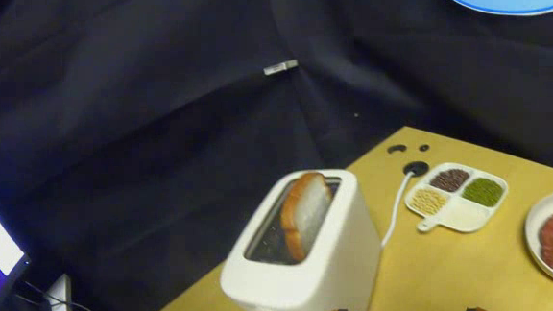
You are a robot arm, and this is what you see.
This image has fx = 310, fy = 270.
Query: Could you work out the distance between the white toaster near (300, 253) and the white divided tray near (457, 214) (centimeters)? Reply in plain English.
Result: The distance is about 30.1 cm.
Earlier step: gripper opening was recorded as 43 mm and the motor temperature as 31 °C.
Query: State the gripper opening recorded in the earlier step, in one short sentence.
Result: The gripper opening was recorded as 43 mm.
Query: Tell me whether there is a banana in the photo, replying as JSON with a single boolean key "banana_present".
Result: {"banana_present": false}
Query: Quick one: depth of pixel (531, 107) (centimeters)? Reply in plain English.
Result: That's 45.7 cm.
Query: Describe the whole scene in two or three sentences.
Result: A white toaster with bread in its slot stands on a light wood-coloured table, with a cord running behind it. Beside it is a white divided tray holding small grains or beans, and a plate with something red is partly visible at the right edge. Dark fabric fills the background.
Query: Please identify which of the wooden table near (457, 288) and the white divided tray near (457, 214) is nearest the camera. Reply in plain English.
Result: That would be the wooden table.
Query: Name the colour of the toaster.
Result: White
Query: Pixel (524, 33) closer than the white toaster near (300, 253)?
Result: no
